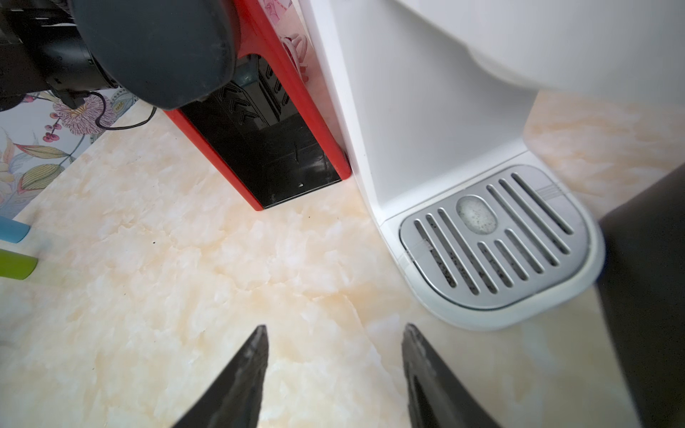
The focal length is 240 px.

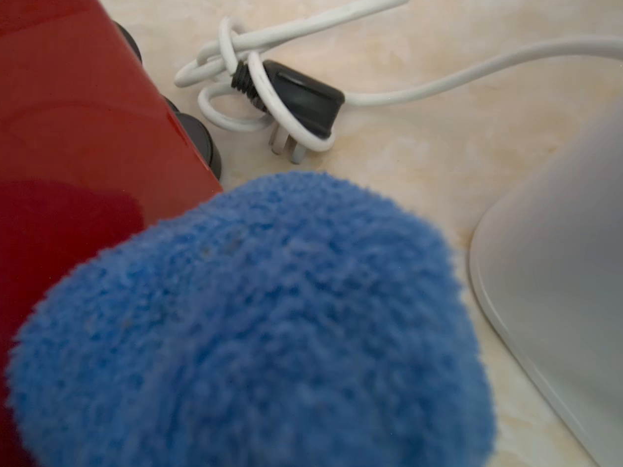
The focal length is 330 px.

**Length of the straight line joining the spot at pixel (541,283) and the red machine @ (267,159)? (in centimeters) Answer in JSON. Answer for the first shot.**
{"result_cm": 24.1}

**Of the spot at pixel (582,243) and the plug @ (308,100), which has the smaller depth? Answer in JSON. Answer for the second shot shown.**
{"result": "spot at pixel (582,243)"}

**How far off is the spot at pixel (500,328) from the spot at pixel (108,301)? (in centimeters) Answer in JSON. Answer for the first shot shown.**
{"result_cm": 37.0}

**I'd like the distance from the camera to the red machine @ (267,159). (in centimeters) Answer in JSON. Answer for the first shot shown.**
{"result_cm": 25.6}

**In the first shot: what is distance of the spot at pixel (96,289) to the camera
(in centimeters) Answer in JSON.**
{"result_cm": 27.7}

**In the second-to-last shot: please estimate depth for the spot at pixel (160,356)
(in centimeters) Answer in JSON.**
{"result_cm": 21.3}

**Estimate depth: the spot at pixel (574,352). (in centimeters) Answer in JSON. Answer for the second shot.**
{"result_cm": 12.4}

